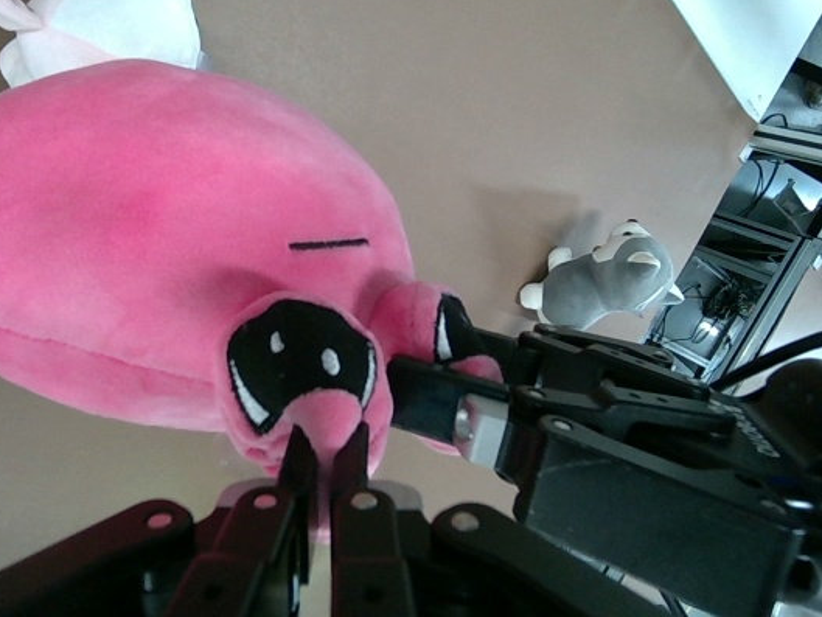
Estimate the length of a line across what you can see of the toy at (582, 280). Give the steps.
Physical span ≈ 20.9 cm
Edges: (519, 299), (668, 257)
Span in the image = √((668 − 519)² + (299 − 257)²) = 155 px
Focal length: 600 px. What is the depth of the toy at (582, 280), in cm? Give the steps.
Depth = focal length × physical span / span in the image = 600 × 20.9 / 155 = 80.9 cm
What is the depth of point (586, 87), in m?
0.812
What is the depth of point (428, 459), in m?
0.881
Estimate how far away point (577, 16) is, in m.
0.754
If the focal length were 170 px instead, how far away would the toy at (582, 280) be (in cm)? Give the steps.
Depth = focal length × physical span / span in the image = 170 × 20.9 / 155 = 22.9 cm
